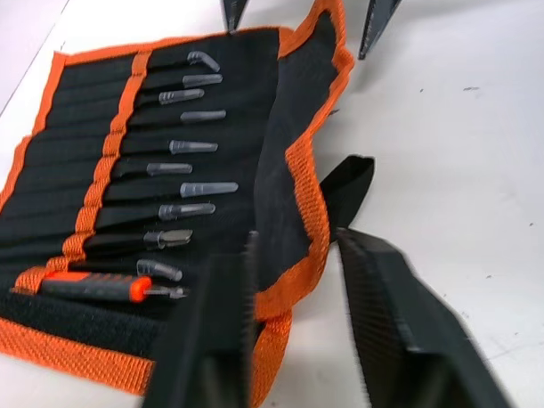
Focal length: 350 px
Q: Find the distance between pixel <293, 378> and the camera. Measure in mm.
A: 115 millimetres
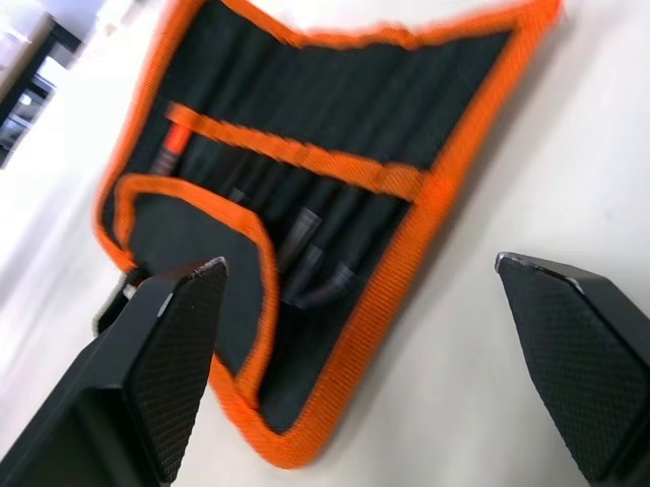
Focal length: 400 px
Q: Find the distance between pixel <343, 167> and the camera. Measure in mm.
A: 141 millimetres
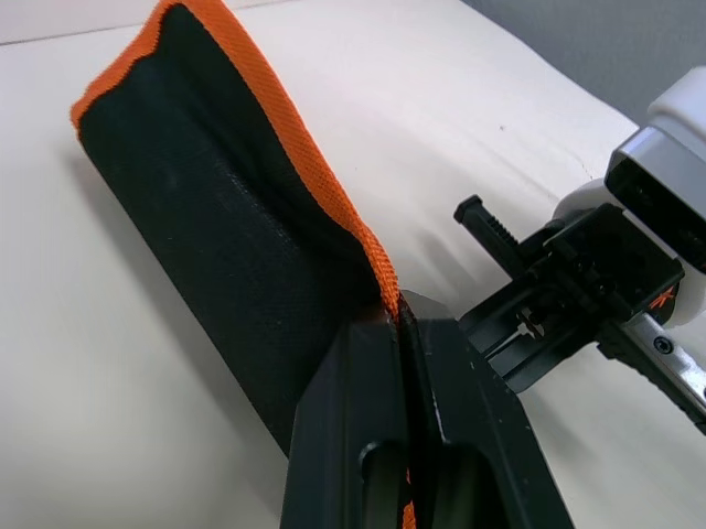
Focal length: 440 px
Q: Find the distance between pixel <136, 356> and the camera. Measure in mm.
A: 131 millimetres
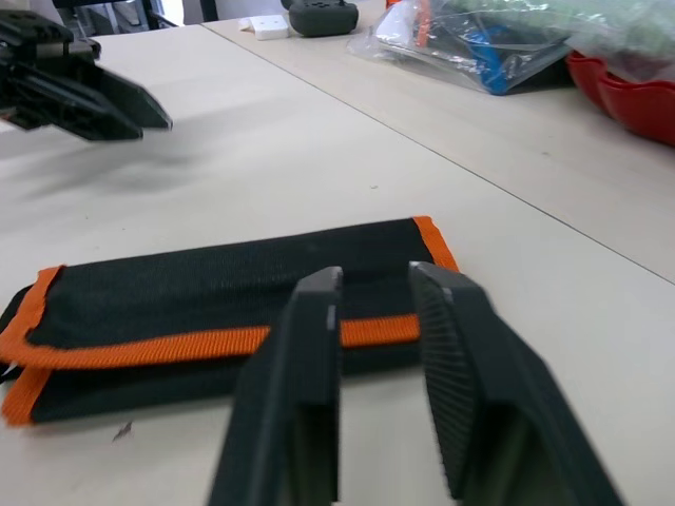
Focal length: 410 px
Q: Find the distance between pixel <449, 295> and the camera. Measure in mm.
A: 75 millimetres
